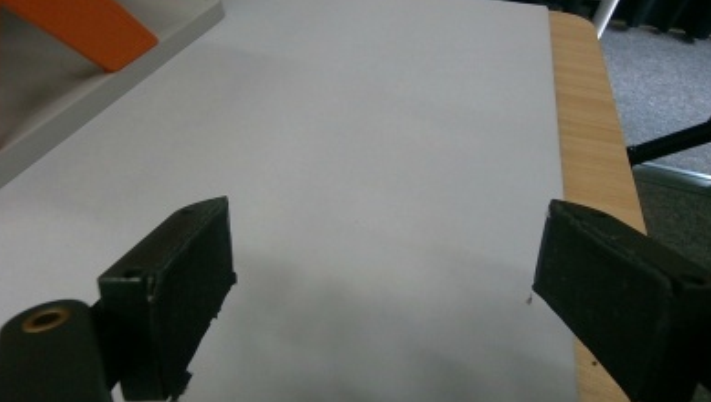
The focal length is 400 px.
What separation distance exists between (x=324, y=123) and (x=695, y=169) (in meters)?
1.345

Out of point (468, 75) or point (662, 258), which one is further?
point (468, 75)

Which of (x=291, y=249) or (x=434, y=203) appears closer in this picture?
(x=291, y=249)

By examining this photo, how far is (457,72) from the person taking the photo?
24.3 centimetres

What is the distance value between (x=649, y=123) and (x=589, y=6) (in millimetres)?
547

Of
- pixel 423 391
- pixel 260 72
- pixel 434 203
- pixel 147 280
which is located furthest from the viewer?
pixel 260 72

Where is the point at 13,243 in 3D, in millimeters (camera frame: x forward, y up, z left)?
(142, -16, 126)

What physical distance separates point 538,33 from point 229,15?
22.2 centimetres

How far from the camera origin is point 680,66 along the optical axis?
62.14 inches

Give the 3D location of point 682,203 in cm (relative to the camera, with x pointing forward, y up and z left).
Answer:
(104.0, -0.7, -84.3)

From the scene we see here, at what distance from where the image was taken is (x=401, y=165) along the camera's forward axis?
18.3 centimetres

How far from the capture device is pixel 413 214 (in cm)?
16.3

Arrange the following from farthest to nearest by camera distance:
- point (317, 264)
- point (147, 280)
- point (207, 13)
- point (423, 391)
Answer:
point (207, 13), point (317, 264), point (423, 391), point (147, 280)

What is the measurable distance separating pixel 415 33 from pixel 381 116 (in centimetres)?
10.2

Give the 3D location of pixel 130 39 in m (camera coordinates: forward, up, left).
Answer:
(0.206, 0.086, 0.119)

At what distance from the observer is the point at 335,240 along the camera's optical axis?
0.498 feet

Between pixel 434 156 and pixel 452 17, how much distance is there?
16.3cm

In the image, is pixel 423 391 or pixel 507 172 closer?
pixel 423 391

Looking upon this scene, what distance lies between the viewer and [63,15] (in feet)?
0.557

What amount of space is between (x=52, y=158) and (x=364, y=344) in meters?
0.161

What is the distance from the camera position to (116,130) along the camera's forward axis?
0.189 meters

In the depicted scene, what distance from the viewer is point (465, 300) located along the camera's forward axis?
0.451ft

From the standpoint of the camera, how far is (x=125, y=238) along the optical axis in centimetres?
14.6
